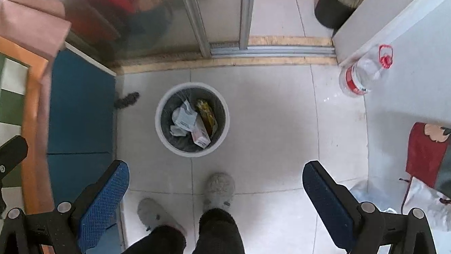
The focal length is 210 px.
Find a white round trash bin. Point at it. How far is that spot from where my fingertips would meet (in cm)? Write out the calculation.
Where the fingertips would meet: at (217, 160), depth ≈ 12.9 cm
White round trash bin: at (183, 146), depth ≈ 70.6 cm
Forward = object depth − fingertip depth = 70.6 − 12.9 = 57.7 cm
Right of the fingertips ≈ -11.2 cm
Down from the fingertips ≈ 11.7 cm
Straight-line distance = √(forward² + right² + down²) = √(57.7² + (-11.2)² + 11.7²) = 59.9 cm
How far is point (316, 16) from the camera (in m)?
1.006
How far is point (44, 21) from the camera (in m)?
0.375
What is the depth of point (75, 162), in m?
0.578
